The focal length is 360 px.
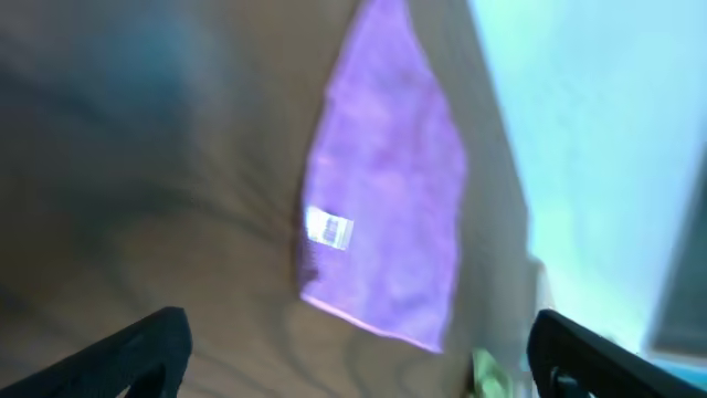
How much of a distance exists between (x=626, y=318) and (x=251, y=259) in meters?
1.314

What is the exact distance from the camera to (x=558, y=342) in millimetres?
82

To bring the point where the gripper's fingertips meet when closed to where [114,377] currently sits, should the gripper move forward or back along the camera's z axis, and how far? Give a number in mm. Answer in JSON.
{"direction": "back", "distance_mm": 28}

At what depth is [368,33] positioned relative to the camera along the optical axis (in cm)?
30.8

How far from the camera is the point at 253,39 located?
20.4 cm

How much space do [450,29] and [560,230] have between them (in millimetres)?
764

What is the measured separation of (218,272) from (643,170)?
3.100ft

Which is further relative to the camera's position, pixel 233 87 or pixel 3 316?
pixel 233 87

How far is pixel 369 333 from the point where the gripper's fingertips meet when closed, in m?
0.225

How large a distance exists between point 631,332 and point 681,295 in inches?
7.14

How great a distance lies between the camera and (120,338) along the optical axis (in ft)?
0.237

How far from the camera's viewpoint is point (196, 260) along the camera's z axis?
0.569 ft

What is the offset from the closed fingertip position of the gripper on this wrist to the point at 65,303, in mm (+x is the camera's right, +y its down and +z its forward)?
(-106, 4, 35)

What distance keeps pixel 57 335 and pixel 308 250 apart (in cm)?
13.7

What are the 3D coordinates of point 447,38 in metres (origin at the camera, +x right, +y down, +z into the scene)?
(0.124, -0.218, 0.481)

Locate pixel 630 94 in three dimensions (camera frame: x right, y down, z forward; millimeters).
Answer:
(522, -201, 676)

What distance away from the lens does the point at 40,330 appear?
4.88 inches

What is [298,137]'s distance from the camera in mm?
235

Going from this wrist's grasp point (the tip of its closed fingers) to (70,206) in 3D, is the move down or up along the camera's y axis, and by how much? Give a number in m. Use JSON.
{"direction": "up", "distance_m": 0.031}

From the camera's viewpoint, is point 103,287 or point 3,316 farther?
point 103,287

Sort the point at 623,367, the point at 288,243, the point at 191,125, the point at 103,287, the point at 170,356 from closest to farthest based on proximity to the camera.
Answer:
the point at 623,367 → the point at 170,356 → the point at 103,287 → the point at 191,125 → the point at 288,243

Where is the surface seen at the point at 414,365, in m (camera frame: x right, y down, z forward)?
(0.063, 0.177, 0.383)

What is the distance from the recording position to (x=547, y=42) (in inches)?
25.42

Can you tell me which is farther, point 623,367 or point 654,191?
point 654,191

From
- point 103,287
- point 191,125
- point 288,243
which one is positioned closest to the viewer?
point 103,287

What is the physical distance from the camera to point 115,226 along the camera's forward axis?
144mm

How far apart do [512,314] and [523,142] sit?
15.85 inches
